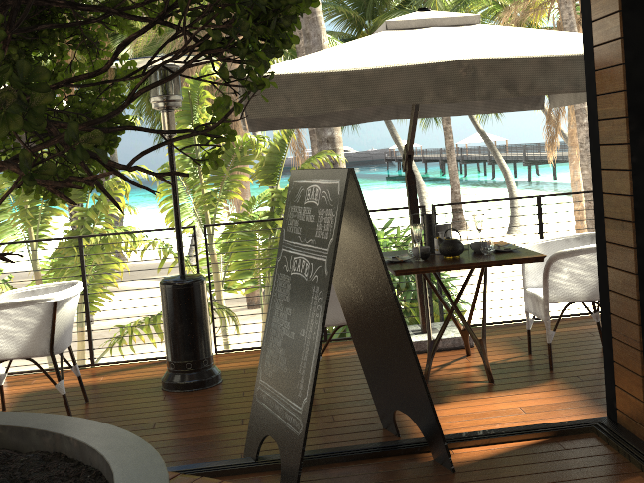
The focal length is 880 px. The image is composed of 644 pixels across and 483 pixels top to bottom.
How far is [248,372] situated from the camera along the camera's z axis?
20.0 ft

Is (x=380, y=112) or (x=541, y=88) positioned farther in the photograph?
(x=380, y=112)

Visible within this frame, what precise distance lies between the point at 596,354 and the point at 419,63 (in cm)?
251

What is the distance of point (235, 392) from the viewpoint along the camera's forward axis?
562 centimetres

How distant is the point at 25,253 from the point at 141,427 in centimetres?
4230

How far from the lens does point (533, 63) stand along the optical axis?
442 cm

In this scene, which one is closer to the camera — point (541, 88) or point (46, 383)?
point (541, 88)

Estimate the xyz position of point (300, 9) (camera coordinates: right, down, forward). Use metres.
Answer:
(-0.03, -0.35, 1.31)

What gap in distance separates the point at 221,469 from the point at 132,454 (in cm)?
233

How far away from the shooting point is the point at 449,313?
5.59m

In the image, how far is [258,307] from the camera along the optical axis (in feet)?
67.5

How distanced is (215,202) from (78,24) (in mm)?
11442

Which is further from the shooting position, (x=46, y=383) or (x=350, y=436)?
(x=46, y=383)

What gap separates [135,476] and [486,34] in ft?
12.6

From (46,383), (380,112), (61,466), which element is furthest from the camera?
(380,112)

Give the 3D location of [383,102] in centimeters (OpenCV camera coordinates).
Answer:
(31, -70, 438)

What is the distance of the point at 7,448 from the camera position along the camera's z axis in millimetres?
2260

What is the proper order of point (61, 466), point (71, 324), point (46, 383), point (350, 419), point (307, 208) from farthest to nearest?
point (46, 383)
point (71, 324)
point (350, 419)
point (307, 208)
point (61, 466)

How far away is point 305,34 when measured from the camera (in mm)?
12569

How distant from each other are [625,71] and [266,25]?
294 centimetres

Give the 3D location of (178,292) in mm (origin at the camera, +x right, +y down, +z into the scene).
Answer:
(-925, 324, 5718)

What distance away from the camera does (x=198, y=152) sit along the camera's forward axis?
41.8 feet

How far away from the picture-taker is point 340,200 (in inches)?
146
